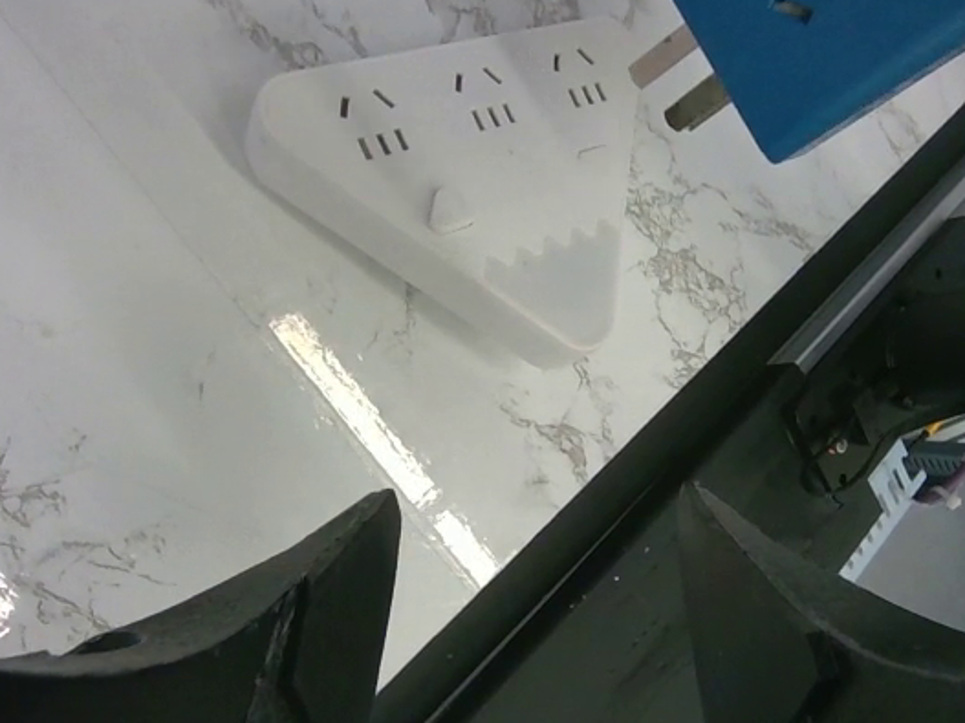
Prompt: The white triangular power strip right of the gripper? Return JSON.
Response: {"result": false}

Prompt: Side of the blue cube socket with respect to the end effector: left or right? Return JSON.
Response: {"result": "right"}

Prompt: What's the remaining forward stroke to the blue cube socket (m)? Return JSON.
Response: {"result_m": 0.063}

